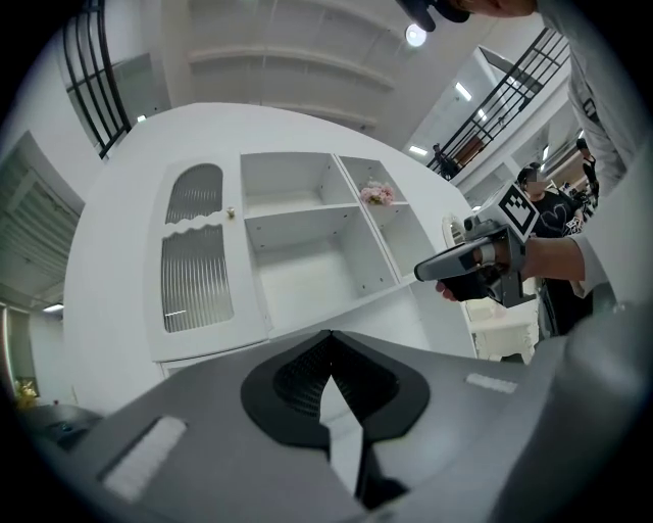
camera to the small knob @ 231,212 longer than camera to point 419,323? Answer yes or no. no
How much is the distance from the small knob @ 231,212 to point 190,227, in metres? 0.122 metres
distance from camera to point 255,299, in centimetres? 32.0 centimetres
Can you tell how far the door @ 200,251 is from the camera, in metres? 0.323 metres
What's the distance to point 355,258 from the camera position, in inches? 25.2 inches
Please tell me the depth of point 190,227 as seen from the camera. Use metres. 0.328 metres
